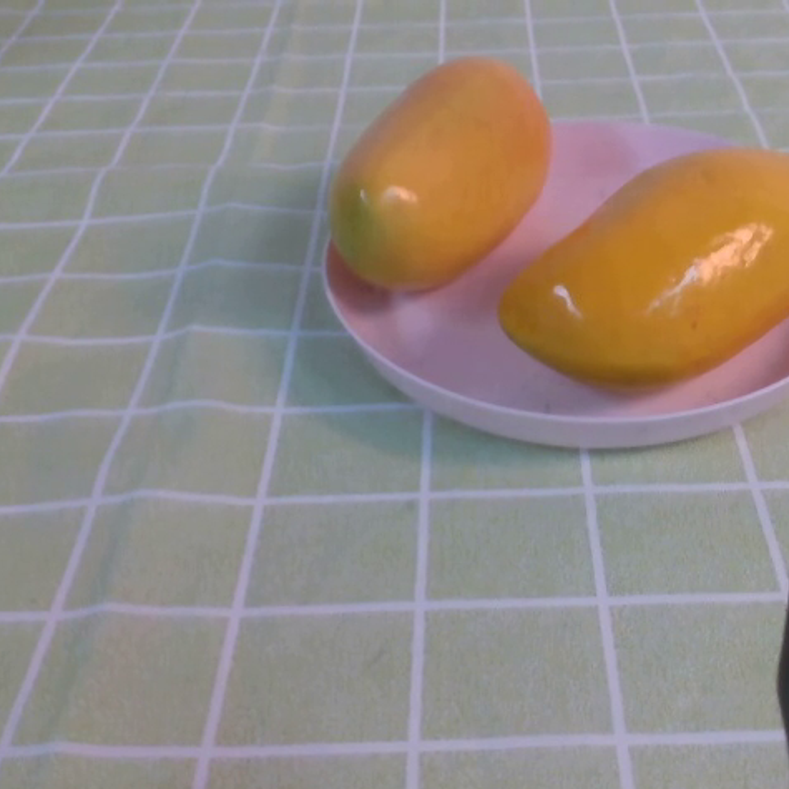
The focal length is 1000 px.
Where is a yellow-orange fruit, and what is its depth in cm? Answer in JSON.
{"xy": [447, 170], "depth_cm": 31.4}
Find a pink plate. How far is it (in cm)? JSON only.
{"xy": [436, 344], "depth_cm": 34.2}
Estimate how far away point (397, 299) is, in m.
0.351
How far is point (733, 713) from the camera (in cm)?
23.6
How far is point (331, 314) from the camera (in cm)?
36.1
